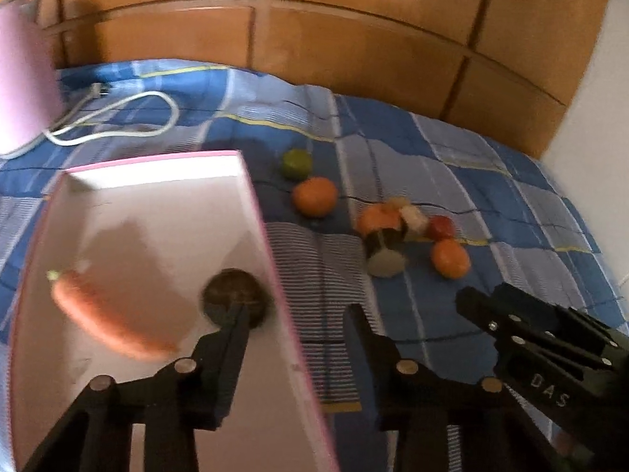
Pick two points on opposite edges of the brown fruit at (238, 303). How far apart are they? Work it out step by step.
Physical span ~ 4.4 cm
Opposite edges: (209, 280), (262, 322)
Span in the image = sqrt((262 - 209)**2 + (322 - 280)**2) = 68 px
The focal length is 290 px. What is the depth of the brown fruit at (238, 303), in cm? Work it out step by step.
Distance = focal length * physical span / span in the image = 290 * 4.4 / 68 = 18.8 cm
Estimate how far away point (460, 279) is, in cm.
24.5
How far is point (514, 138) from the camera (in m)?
0.530
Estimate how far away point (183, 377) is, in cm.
7.0
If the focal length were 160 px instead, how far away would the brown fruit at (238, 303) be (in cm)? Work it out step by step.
Distance = focal length * physical span / span in the image = 160 * 4.4 / 68 = 10.4 cm
